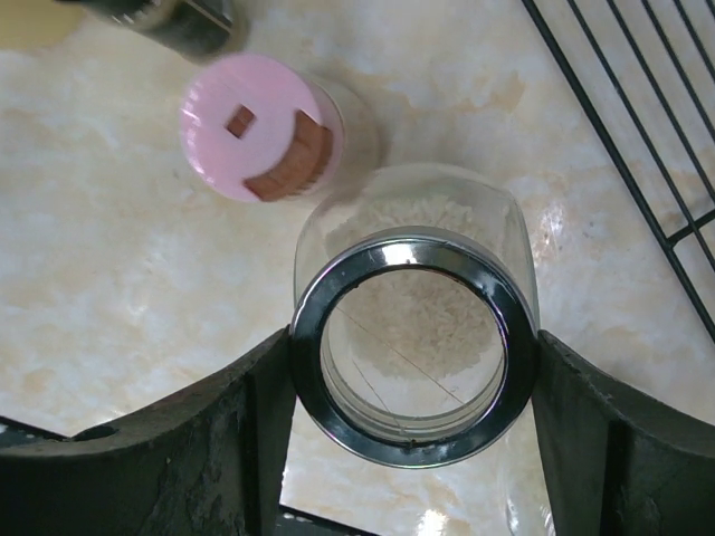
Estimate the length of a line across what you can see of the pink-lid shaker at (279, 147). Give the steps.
Physical span ≈ 4.2 cm
Endpoints: (279, 63), (279, 198)
Apparent span = 198 - 63 = 135 px
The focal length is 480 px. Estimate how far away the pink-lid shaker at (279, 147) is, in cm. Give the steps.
Depth = focal length · physical span / apparent span = 480 · 4.2 / 135 = 14.9 cm
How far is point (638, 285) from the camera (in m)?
0.273
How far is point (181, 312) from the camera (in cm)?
27.8
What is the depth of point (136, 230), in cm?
26.8
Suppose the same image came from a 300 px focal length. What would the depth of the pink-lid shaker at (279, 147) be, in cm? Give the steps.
Depth = focal length · physical span / apparent span = 300 · 4.2 / 135 = 9.3 cm
